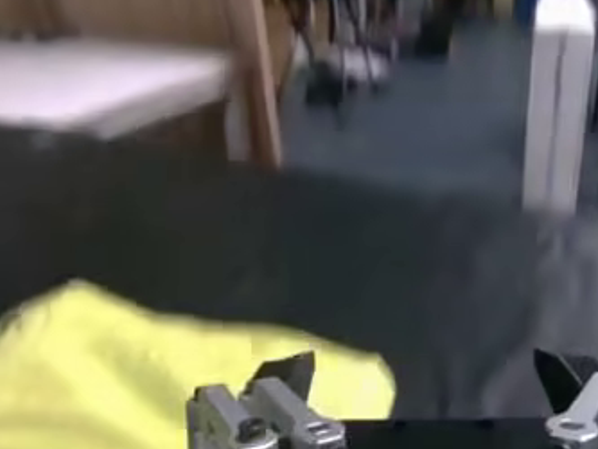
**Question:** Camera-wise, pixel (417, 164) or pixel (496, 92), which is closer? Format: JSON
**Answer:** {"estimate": "pixel (417, 164)"}

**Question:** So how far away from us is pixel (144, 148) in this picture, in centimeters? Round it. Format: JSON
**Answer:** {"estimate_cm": 80}

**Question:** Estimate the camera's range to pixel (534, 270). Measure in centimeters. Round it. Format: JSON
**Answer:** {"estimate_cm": 46}

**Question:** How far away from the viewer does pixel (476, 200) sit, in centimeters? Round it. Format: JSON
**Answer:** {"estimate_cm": 59}

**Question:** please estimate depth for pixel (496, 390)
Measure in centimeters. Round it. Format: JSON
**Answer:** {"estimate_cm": 35}

